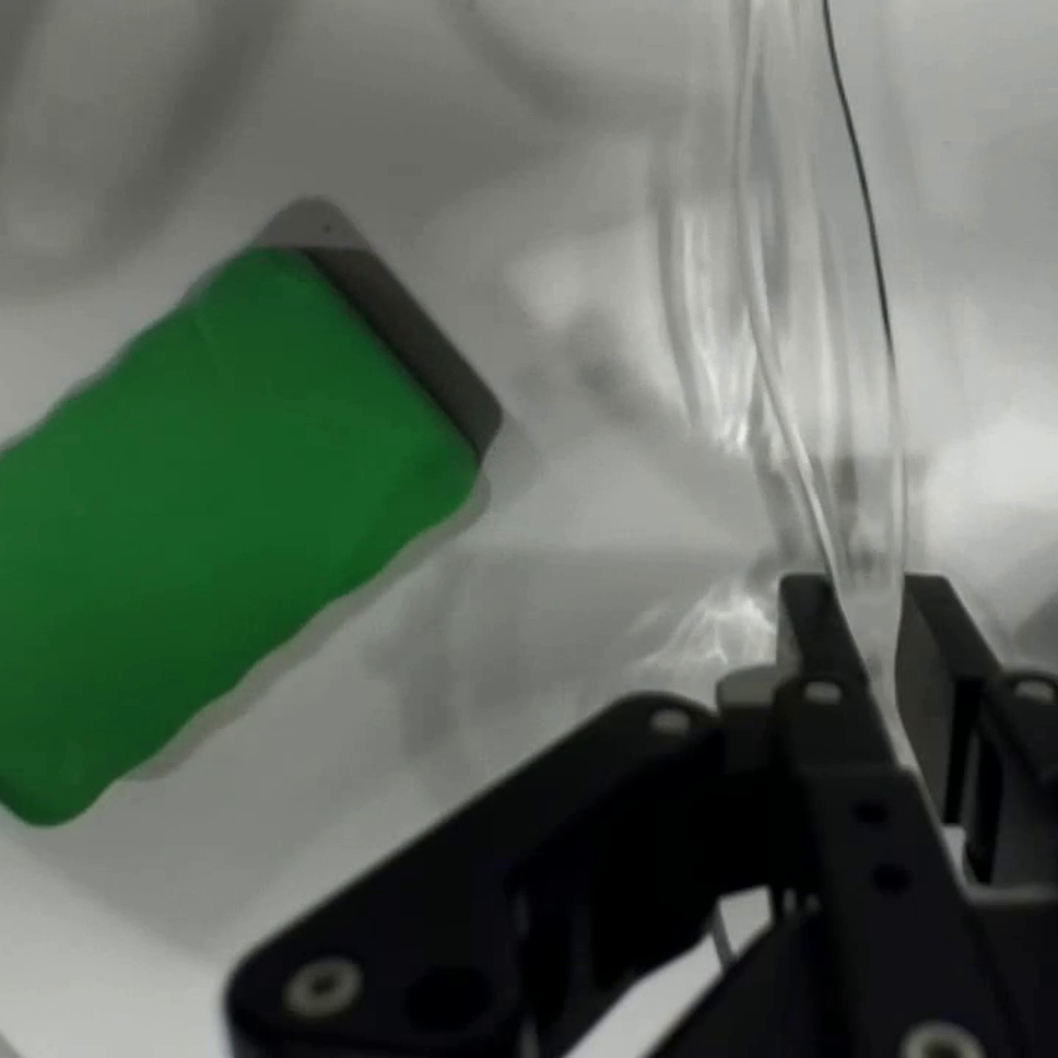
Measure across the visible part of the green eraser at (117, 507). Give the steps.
Real span ≈ 5.4 cm
Edge pixels: (46, 419), (249, 668)
Apparent span = √((249 − 46)² + (668 − 419)²) = 321 px
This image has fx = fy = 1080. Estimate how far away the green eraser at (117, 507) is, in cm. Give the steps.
Depth = focal length × real span ÷ apparent span = 1080 × 5.4 ÷ 321 = 18.2 cm
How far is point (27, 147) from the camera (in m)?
0.18
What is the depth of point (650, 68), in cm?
19.6
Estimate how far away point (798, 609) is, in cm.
15.8
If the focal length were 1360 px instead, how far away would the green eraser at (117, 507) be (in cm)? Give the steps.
Depth = focal length × real span ÷ apparent span = 1360 × 5.4 ÷ 321 = 22.9 cm
